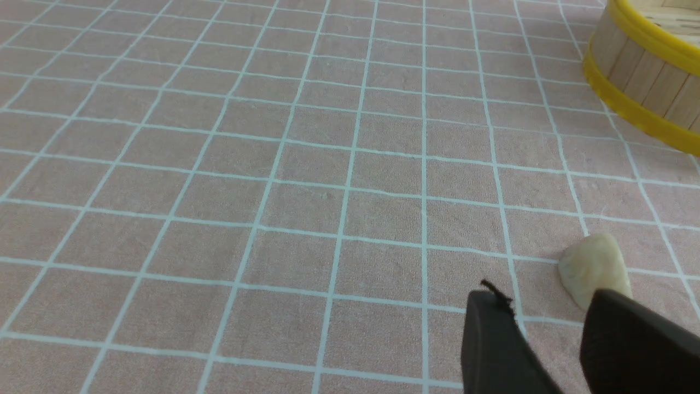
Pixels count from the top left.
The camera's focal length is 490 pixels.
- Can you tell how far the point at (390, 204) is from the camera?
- 30.0 cm.
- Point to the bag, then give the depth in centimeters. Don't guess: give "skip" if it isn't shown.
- skip
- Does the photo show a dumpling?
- Yes.
